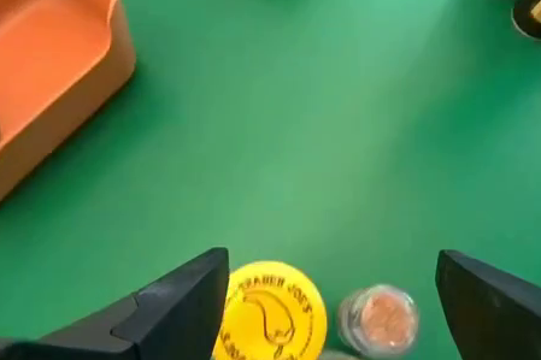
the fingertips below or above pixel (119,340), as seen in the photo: above
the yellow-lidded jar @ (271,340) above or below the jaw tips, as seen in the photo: below
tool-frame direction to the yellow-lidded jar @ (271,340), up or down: down
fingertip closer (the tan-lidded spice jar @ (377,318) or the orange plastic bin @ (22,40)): the tan-lidded spice jar
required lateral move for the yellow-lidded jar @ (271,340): left
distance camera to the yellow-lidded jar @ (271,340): 16 cm
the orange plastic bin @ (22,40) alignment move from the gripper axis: left 22 cm, up 7 cm
